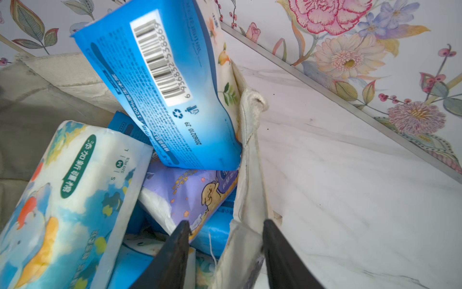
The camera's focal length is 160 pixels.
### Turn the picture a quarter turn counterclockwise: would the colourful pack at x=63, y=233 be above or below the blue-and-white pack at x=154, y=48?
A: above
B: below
B: below

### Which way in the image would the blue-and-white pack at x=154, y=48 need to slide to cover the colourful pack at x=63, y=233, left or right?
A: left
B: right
A: left

